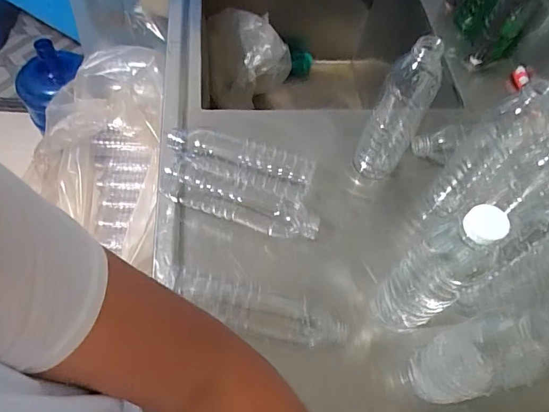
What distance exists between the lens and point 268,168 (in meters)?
0.564

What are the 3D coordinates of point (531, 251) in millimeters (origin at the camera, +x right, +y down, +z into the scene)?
(262, 47, 459)

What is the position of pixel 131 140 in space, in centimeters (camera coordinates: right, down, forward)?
(-39.8, -18.2, 115.3)

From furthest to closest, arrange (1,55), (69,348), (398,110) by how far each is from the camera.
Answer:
(1,55) → (398,110) → (69,348)

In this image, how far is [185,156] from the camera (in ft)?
1.871

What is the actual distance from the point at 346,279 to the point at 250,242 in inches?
5.31

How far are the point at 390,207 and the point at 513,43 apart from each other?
1.206ft

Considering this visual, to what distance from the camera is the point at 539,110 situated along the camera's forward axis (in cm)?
46.6

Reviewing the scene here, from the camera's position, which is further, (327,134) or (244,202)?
(327,134)

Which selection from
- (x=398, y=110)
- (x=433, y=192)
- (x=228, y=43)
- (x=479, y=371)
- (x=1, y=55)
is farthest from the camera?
(x=1, y=55)

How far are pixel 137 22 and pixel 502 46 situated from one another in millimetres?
1135

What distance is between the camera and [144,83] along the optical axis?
3.706ft

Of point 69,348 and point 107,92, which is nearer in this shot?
point 69,348

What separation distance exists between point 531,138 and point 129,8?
130.2cm

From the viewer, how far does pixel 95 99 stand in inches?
42.62

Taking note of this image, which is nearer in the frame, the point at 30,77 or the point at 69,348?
the point at 69,348

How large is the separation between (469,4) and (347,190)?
465mm

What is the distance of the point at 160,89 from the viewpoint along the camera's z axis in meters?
1.136

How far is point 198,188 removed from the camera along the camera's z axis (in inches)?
23.07

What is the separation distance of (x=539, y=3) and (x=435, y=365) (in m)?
0.624

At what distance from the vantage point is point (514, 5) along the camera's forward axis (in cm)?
68.9

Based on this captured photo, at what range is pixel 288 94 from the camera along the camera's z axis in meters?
1.192

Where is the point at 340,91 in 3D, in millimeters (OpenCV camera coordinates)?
(185, -325, 1226)
